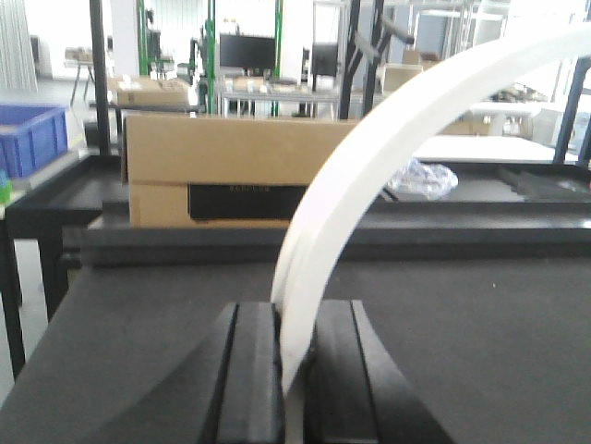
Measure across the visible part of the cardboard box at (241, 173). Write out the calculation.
Actual span: about 21.4 cm
Endpoints: (241, 119), (241, 227)
Span in the image = 227 - 119 = 108 px
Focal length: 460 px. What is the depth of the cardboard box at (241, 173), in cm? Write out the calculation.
Distance from the camera = focal length * actual span / span in the image = 460 * 21.4 / 108 = 91.1 cm
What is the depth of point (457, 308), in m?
0.824
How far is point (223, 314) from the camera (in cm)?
9.7
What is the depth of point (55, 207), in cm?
121.9
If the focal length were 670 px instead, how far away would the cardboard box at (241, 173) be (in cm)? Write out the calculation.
Distance from the camera = focal length * actual span / span in the image = 670 * 21.4 / 108 = 132.8 cm
